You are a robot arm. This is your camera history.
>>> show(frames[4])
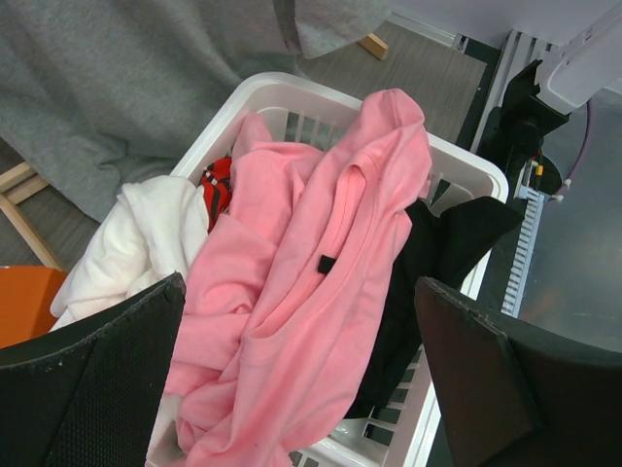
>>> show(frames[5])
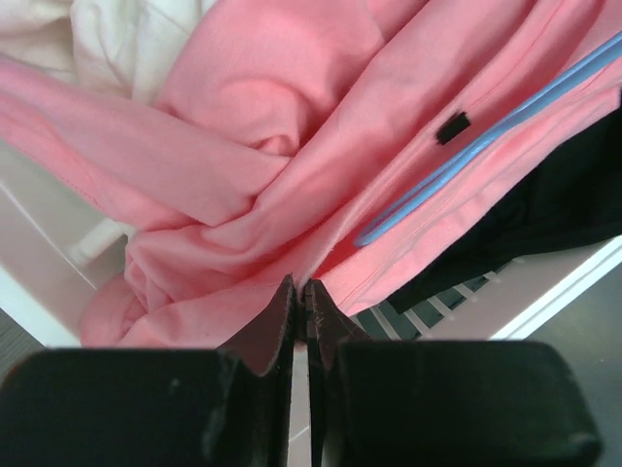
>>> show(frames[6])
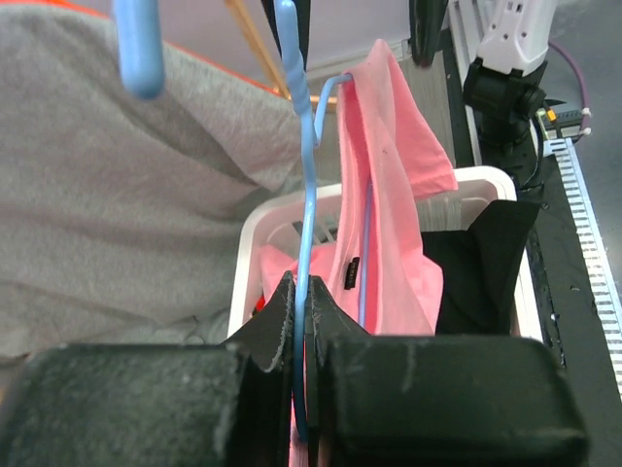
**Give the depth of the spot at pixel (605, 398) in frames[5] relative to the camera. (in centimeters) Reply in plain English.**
Measured from the camera, the spot at pixel (605, 398) in frames[5] is 42.1cm away.

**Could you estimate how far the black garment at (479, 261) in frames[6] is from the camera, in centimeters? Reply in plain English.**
Looking through the camera, the black garment at (479, 261) in frames[6] is about 40.4cm away.

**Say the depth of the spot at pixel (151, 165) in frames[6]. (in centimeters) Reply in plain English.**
As far as I can tell, the spot at pixel (151, 165) in frames[6] is 35.5cm from the camera.

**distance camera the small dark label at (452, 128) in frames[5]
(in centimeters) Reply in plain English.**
In camera coordinates, the small dark label at (452, 128) in frames[5] has a depth of 17.3cm.

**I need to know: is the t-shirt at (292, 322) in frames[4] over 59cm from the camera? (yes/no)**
no

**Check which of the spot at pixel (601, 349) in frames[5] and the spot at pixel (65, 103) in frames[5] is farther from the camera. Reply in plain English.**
Of the spot at pixel (601, 349) in frames[5] and the spot at pixel (65, 103) in frames[5], the more remote from the camera is the spot at pixel (601, 349) in frames[5].

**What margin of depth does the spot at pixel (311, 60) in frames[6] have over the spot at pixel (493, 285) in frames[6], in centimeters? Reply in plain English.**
From the camera, the spot at pixel (311, 60) in frames[6] is more distant than the spot at pixel (493, 285) in frames[6] by 43.6cm.

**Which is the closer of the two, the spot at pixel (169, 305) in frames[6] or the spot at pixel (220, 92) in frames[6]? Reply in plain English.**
From the camera's viewpoint, the closer of the spot at pixel (169, 305) in frames[6] and the spot at pixel (220, 92) in frames[6] is the spot at pixel (220, 92) in frames[6].

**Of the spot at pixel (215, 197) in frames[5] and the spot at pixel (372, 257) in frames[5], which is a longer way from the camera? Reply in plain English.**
Checking the spot at pixel (215, 197) in frames[5] against the spot at pixel (372, 257) in frames[5], the farther from the camera turns out to be the spot at pixel (372, 257) in frames[5].

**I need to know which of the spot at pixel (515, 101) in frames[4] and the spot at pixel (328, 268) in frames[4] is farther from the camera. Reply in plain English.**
Of the spot at pixel (515, 101) in frames[4] and the spot at pixel (328, 268) in frames[4], the one with the larger depth is the spot at pixel (515, 101) in frames[4].

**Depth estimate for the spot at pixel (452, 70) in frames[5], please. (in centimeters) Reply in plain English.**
The camera sees the spot at pixel (452, 70) in frames[5] at a depth of 16.7cm.

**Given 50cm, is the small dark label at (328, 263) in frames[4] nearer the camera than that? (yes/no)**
yes

